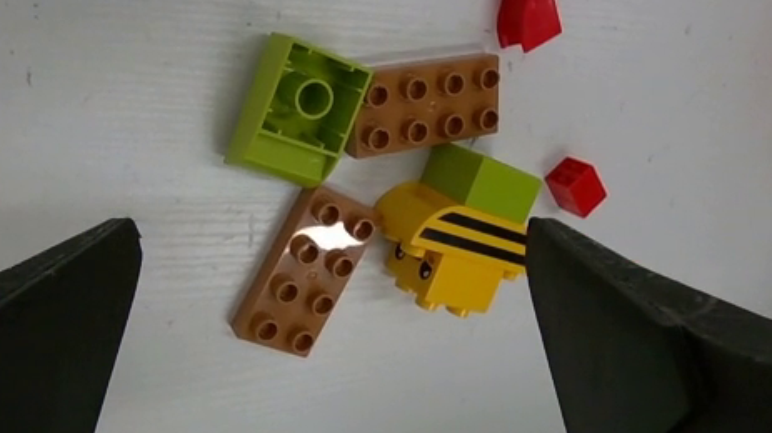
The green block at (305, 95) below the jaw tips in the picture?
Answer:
no
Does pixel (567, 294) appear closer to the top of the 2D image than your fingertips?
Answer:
no
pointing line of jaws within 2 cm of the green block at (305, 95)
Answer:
no
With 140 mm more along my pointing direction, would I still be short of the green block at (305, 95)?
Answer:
no
